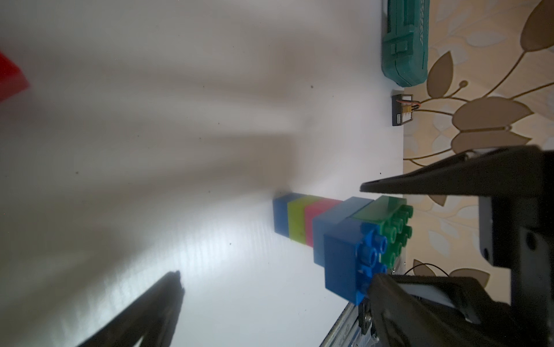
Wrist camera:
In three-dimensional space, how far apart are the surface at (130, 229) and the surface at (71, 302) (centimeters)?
Around 3.6 cm.
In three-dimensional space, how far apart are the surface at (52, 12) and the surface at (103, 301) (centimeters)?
Around 12.6 cm.
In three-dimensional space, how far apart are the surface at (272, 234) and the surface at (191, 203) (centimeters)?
Around 8.6 cm.
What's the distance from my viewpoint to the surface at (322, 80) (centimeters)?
Its depth is about 23.3 cm.
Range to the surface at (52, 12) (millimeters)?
It's 81 mm away.
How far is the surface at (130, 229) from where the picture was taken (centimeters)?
About 10.5 cm from the camera.
